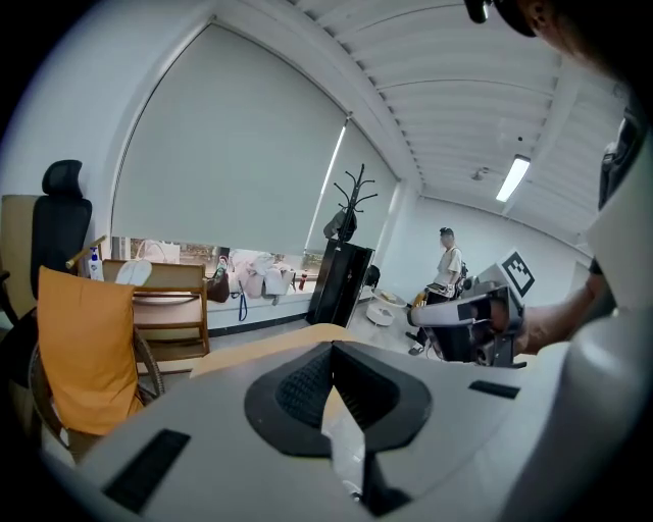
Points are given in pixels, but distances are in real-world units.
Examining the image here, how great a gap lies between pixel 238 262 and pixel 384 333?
6.778 feet

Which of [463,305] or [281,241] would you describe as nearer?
[463,305]

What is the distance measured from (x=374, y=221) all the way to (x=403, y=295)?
192.7cm

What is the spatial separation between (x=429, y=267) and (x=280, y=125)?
11.933ft

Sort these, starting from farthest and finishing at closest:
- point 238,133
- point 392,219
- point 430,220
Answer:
point 430,220 → point 392,219 → point 238,133

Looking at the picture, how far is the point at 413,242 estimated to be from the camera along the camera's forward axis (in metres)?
3.38

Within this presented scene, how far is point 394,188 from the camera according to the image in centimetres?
275.8

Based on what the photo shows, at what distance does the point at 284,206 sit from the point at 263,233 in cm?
32.7

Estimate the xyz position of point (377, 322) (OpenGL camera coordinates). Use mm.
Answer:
(721, -916, -2218)

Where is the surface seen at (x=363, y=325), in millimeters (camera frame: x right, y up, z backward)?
(494, -918, -2130)

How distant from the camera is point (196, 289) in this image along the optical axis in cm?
60.9

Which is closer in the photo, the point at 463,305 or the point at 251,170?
the point at 463,305

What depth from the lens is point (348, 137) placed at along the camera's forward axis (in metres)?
1.58

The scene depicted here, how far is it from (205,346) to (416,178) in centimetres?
418.1

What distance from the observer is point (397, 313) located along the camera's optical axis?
9.268 ft

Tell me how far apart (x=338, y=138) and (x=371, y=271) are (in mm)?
2118

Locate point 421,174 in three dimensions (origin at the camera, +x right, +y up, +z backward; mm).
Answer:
(2019, 1944, -2819)

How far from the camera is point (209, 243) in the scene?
1.03 m

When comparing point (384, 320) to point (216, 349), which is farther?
point (384, 320)

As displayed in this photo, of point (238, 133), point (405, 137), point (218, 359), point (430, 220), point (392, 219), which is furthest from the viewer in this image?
point (430, 220)

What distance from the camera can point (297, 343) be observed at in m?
0.82

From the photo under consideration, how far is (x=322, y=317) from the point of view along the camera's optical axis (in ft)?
5.07

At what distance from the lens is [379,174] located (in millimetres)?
2260
